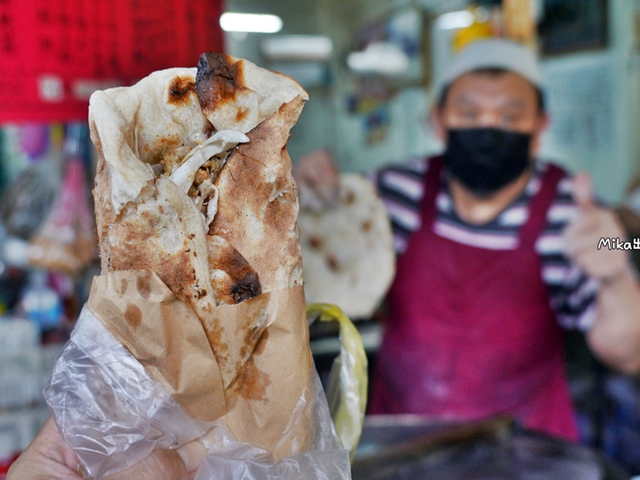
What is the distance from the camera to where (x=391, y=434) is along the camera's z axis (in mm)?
2027

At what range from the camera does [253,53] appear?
549cm

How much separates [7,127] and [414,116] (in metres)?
3.47

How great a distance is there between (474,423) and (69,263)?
2100 mm

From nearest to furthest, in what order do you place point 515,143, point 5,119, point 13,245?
point 5,119, point 515,143, point 13,245

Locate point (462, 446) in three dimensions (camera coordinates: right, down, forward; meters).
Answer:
(0.47, 0.69, 1.83)

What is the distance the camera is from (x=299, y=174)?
2554 millimetres

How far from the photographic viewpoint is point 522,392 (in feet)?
9.16

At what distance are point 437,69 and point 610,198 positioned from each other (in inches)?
68.6

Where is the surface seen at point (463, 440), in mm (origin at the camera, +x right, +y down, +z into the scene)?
(482, 672, 1840)

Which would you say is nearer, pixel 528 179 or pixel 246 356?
pixel 246 356

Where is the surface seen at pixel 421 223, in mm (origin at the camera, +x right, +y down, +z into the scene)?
(544, -89, 2947)

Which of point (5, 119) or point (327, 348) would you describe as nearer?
point (5, 119)

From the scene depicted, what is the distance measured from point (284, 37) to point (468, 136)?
352cm

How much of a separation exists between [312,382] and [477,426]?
1.22m

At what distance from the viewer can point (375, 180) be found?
3.17m

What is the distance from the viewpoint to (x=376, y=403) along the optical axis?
125 inches

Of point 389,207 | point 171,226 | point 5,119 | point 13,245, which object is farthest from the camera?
point 13,245

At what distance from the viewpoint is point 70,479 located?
0.84 m

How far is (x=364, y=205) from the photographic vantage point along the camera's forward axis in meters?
2.43

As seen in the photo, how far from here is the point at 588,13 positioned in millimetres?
3313

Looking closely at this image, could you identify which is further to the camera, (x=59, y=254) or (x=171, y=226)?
(x=59, y=254)

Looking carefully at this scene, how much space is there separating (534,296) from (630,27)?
5.75ft
